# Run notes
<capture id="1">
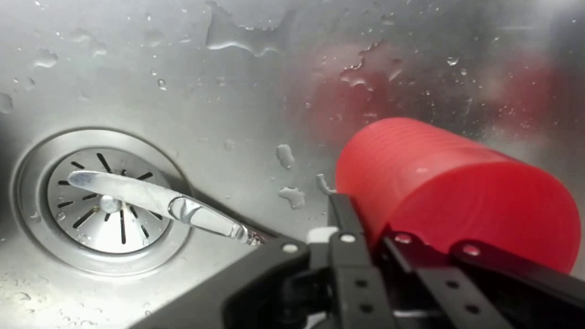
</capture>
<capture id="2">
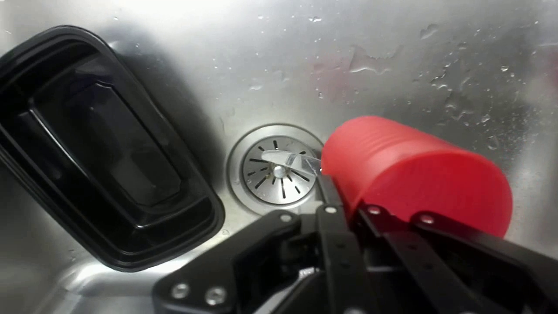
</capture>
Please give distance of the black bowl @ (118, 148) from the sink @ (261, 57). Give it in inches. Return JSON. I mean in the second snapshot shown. {"estimate_in": 7.0}
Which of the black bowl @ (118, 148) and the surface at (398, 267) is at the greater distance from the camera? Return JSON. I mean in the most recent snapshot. {"estimate": "black bowl @ (118, 148)"}
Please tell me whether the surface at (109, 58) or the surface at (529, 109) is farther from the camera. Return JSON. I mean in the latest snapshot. {"estimate": "surface at (529, 109)"}
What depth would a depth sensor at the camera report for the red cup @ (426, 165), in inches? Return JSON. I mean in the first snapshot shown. {"estimate_in": 5.9}
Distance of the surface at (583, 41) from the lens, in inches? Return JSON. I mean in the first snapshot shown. {"estimate_in": 9.2}
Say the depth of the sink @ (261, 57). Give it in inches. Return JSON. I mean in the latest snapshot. {"estimate_in": 11.7}
